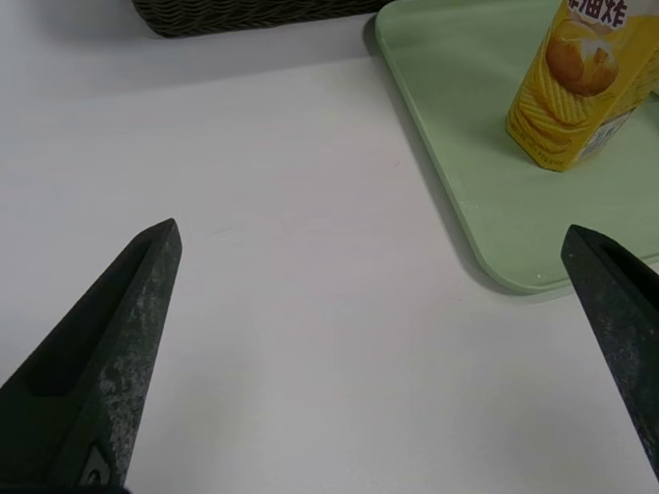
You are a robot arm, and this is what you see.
<question>Check whether the distance from the camera to pixel [126, 4] is below 20 cm.</question>
<answer>Nope.</answer>
<question>does the camera sit more than 20 cm from pixel [479, 321]</question>
<answer>Yep.</answer>
<question>what is distance of pixel [80, 449] to the camera
(Unit: cm) Just the number.</question>
<answer>7.1</answer>
<question>Quick check: how far is pixel [169, 344] from pixel [126, 4] (cm)? Just the number.</question>
<answer>29.4</answer>
